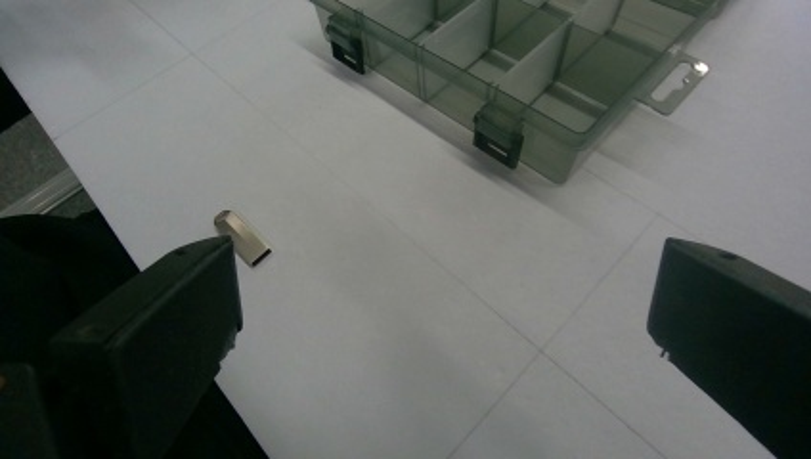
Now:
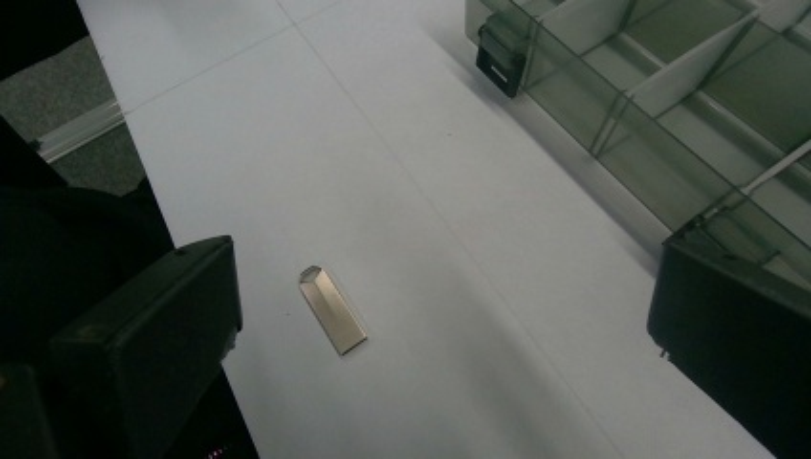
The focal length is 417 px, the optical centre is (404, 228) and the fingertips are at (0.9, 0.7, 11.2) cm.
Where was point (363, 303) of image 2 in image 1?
[265, 228]
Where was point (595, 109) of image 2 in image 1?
[410, 63]
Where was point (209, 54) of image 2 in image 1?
[124, 84]
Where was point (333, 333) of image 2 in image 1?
[243, 251]
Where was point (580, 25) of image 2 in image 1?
[397, 15]
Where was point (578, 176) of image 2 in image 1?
[415, 116]
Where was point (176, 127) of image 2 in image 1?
[102, 140]
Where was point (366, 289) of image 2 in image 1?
[266, 218]
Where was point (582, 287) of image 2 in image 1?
[425, 186]
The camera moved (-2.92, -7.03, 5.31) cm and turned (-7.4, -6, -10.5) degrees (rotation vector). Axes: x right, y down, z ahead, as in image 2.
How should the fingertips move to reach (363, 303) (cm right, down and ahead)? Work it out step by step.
Same point in image 1: (265, 228)
Lens distortion: small
Corrected for the turn = (265, 228) rotated by (7.4, 6, 10.5) degrees = (318, 154)
Disparity in y = 154 - 303 = -149 px
Pixels from centre = 154 - 228 = -74 px
Depth = (focal length * move down - pixels from centre * move ahead) / disparity = (417 * (-7.03) - (-74) * 5.31) / (-149) = (-2931.51 - (-392.94)) / (-149) = -2538.57 / (-149) = 17.0 cm
Right of the camera = (x - centre x) * depth / focal length = (363 - 404) * 17.0 / 417 = -1.7 cm
Down from the camera = (y - centre y) * depth / focal length = (303 - 228) * 17.0 / 417 = 3.1 cm
Offset = (right, down, depth) - fingertips = (-1.7, 3.1, 17.0) - (0.9, 0.7, 11.2) = (-2.6, 2.4, 5.8) cm
Would closing now pinch that exact spot? no
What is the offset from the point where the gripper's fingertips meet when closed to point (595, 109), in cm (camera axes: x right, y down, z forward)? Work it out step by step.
Same point in image 1: (410, 63)
Lens distortion: small
Corrected for the turn = (410, 63) rotated by (7.4, 6, 10.5) degrees = (493, 3)
Disparity in y = 3 - 109 = -106 px
Pixels from centre = 3 - 228 = -225 px
Depth = (focal length * move down - pixels from centre * move ahead) / disparity = (417 * (-7.03) - (-225) * 5.31) / (-106) = (-2931.51 - (-1194.75)) / (-106) = -1736.76 / (-106) = 16.4 cm
Right of the camera = (x - centre x) * depth / focal length = (595 - 404) * 16.4 / 417 = 7.5 cm
Down from the camera = (y - centre y) * depth / focal length = (109 - 228) * 16.4 / 417 = -4.7 cm
Offset = (right, down, depth) - fingertips = (7.5, -4.7, 16.4) - (0.9, 0.7, 11.2) = (6.6, -5.4, 5.2) cm
Would closing now pinch that exact spot? no
